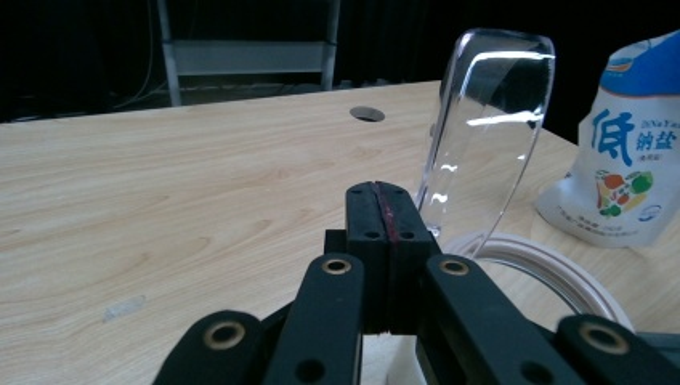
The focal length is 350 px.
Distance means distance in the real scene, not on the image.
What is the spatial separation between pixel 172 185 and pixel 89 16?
1.274 meters

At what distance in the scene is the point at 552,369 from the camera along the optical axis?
0.153 feet

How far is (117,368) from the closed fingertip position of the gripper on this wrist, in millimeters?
169

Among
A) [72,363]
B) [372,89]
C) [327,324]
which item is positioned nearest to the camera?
[327,324]

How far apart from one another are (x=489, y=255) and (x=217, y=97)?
163.6 cm

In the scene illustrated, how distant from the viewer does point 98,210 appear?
0.271 metres

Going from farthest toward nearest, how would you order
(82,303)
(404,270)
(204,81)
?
(204,81) > (82,303) > (404,270)

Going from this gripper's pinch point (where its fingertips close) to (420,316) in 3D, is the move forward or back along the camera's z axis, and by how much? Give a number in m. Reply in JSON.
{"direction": "back", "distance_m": 0.035}

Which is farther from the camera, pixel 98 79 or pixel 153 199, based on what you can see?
pixel 98 79

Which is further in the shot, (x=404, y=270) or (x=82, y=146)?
(x=82, y=146)

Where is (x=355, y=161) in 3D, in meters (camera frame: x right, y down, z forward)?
(0.016, -0.034, 0.379)

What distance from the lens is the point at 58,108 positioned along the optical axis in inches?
50.93

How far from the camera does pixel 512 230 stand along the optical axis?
32.2cm

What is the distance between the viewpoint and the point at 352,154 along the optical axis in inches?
15.36

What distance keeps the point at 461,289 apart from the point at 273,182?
0.918ft

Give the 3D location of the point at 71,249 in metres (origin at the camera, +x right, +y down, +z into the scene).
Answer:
(-0.186, 0.039, 0.239)

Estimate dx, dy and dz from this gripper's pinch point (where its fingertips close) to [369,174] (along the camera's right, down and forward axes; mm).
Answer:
(21, -27, 250)

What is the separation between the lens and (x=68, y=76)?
123.1cm

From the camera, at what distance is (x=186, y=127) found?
0.386 m

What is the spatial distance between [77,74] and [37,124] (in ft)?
3.719

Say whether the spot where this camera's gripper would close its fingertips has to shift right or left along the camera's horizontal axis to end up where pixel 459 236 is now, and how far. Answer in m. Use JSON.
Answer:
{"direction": "right", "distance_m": 0.042}

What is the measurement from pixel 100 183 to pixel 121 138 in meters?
0.076

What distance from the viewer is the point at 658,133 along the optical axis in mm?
257

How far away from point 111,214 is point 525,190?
398mm

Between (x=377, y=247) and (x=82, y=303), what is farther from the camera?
(x=82, y=303)

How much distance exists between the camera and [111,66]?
1.366m

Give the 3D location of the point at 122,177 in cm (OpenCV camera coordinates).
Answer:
(-19.2, -1.4, 30.5)
